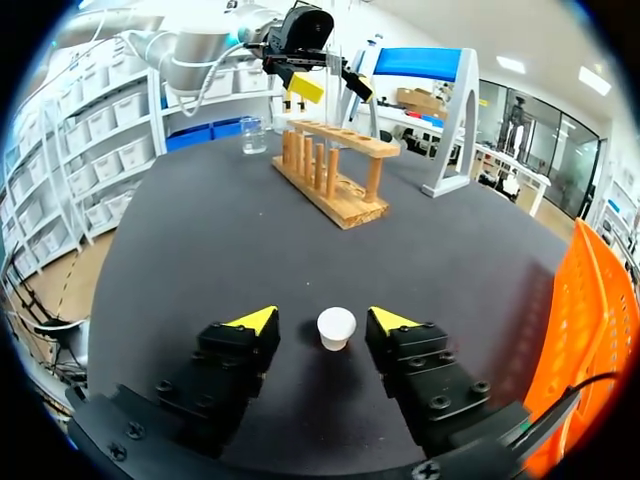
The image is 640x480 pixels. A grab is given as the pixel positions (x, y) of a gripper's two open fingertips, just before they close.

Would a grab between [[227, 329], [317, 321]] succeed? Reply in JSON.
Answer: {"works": false, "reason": "finger_hits_object"}

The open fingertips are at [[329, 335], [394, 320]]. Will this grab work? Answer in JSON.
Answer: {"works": false, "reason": "finger_hits_object"}

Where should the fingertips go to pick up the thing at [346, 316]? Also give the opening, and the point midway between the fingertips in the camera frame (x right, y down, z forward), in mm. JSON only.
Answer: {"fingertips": [[301, 331], [366, 341]], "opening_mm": 42, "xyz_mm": [6, 65, 122]}

